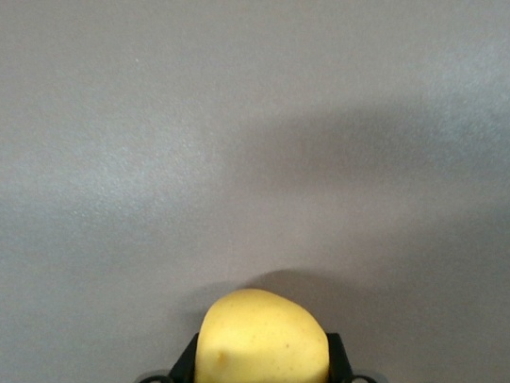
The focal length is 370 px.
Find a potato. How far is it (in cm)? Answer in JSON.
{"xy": [263, 353], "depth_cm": 12.1}
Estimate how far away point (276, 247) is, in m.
0.155
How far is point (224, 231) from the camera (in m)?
0.155
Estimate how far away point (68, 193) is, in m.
0.156
